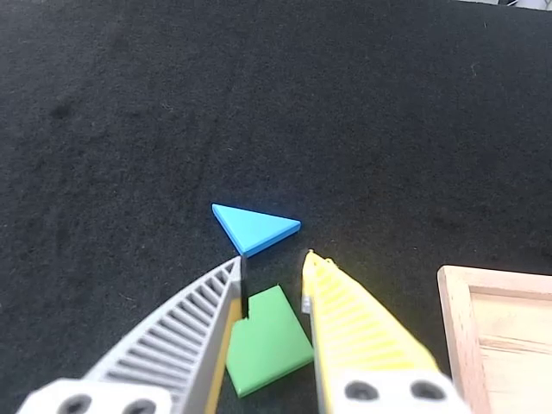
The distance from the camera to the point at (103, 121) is 22 cm.
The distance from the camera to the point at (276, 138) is 21 cm.
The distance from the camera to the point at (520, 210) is 19 cm.
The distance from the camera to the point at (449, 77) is 25 cm.
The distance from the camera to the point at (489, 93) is 24 cm.
